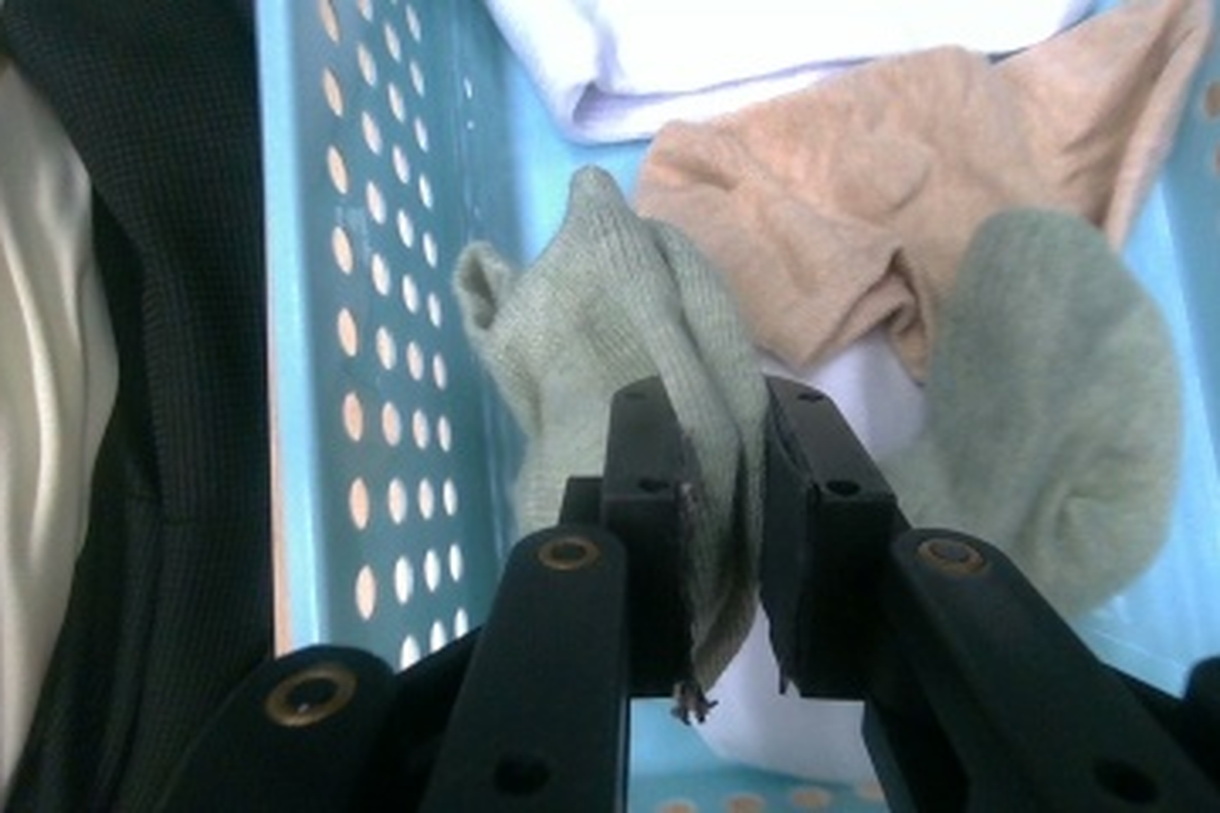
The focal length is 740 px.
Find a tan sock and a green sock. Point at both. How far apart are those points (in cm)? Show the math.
Tan sock: at (831, 191), depth ≈ 18.4 cm
Green sock: at (1042, 465), depth ≈ 13.6 cm
Offset across the image ≈ 7.0 cm
Depth offset = 18.4 - 13.6 = 4.8 cm
Straight-line distance = sqrt(offset across the image^2 + depth offset^2) = sqrt(7.0^2 + 4.8^2) = 8.5 cm
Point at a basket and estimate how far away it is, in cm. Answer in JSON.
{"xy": [421, 160], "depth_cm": 17.8}
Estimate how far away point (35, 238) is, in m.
0.20
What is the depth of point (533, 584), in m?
0.07
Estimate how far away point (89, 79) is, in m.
0.22
